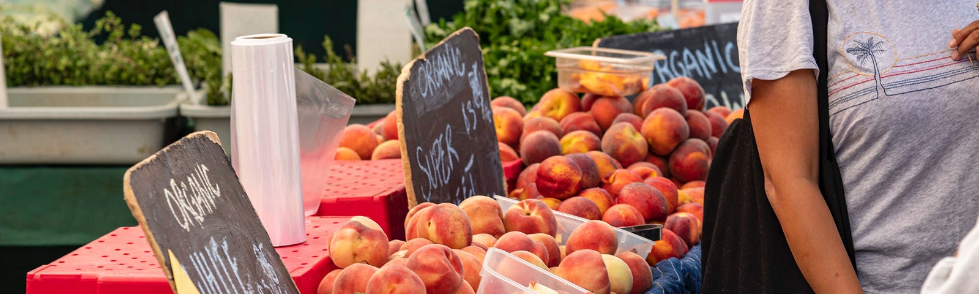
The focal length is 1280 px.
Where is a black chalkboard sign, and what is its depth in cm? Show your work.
Pixel: (448, 124)
Edge pixels: (445, 39), (451, 202)
Size in the image = sqrt((451 - 445)^2 + (202 - 39)^2) = 163 px
Physical size ≈ 29.0 cm
Distance from the camera = focal length * physical size / size in the image = 1280 * 29.0 / 163 = 227.7 cm
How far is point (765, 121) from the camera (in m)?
1.66
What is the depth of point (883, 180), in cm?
166.1
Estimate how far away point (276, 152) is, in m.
1.80
